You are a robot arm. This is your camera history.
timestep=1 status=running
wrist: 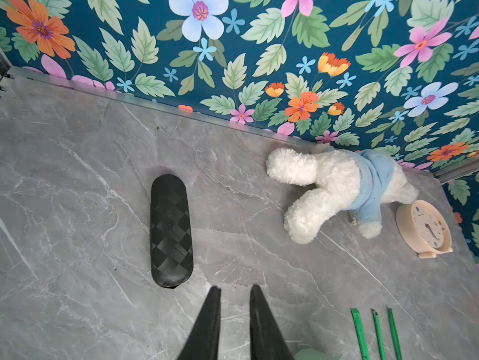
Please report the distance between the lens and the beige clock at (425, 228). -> 49.4 centimetres.
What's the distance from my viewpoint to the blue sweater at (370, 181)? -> 38.4 centimetres.
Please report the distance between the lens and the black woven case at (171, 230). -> 30.0 centimetres.
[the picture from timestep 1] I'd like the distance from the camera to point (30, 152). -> 31.8 centimetres.
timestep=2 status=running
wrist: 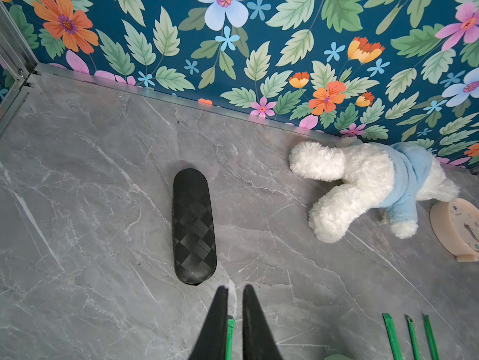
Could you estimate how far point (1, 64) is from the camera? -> 33.6 centimetres.
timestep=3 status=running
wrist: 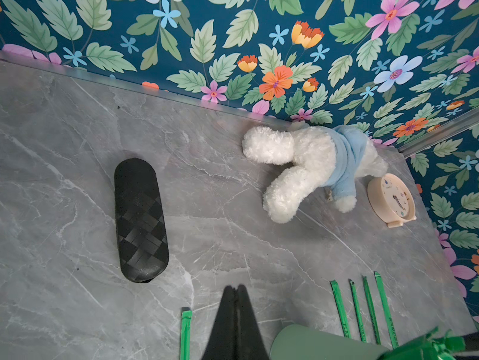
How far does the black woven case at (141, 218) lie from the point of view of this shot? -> 27.2 centimetres.
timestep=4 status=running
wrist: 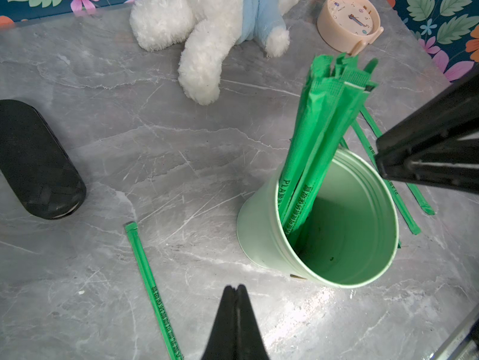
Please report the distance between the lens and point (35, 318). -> 22.1 centimetres.
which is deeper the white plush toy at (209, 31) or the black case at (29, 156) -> The white plush toy.
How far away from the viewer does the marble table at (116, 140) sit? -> 29.5 centimetres.
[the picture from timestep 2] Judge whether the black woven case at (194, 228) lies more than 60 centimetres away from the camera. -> No.
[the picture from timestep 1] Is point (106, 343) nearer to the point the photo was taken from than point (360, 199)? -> Yes.
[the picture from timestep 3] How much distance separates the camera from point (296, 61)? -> 39.2 centimetres.
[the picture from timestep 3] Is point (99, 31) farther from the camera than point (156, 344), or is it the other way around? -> Point (99, 31).
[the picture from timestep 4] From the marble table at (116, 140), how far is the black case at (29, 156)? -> 9.4 centimetres.
